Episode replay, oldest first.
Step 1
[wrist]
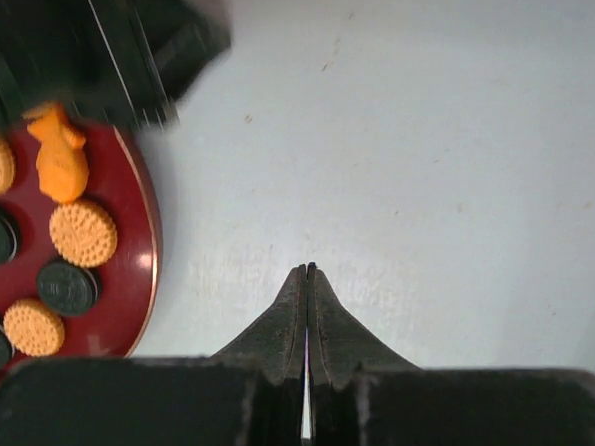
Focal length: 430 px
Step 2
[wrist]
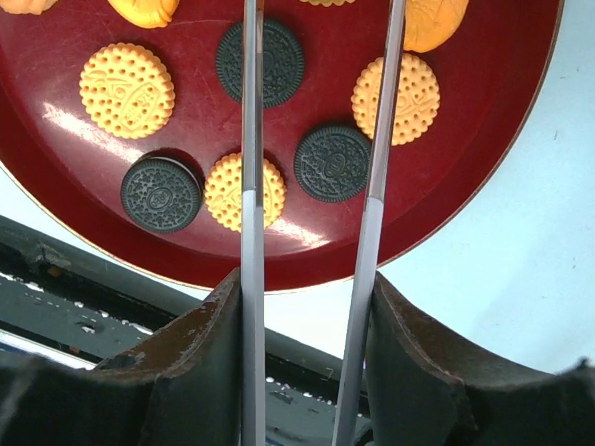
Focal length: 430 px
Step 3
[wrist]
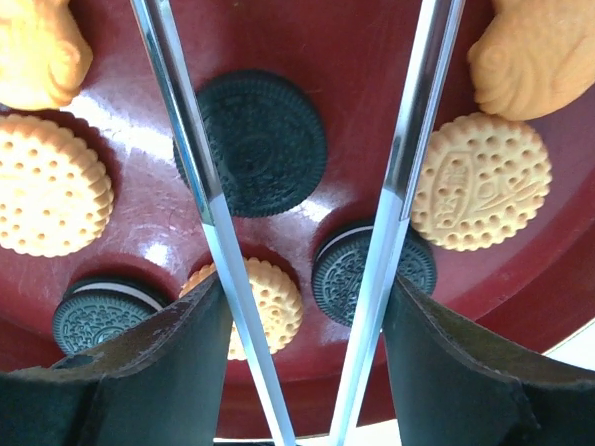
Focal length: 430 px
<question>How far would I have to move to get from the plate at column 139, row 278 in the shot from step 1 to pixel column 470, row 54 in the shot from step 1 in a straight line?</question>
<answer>26.4 centimetres</answer>
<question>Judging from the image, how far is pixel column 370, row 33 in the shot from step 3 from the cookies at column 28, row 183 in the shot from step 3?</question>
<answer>11.2 centimetres</answer>
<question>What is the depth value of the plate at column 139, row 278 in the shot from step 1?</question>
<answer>31.8 centimetres</answer>
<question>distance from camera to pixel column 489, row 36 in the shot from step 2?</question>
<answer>22.7 centimetres</answer>
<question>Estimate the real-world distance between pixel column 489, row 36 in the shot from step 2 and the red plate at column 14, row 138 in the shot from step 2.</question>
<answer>26.3 centimetres</answer>
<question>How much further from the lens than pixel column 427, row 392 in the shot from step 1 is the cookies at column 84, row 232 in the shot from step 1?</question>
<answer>27.0 centimetres</answer>
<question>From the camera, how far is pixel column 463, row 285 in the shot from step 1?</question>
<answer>28.4 centimetres</answer>
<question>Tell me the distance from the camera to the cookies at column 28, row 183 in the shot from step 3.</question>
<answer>13.5 centimetres</answer>
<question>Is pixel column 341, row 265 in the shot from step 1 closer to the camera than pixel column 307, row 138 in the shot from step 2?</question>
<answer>No</answer>
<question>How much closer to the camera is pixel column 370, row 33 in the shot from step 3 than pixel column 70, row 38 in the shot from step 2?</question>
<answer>10.5 centimetres</answer>
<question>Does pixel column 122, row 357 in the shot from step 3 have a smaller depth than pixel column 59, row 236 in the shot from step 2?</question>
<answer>Yes</answer>
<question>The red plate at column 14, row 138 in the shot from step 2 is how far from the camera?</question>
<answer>23.9 centimetres</answer>
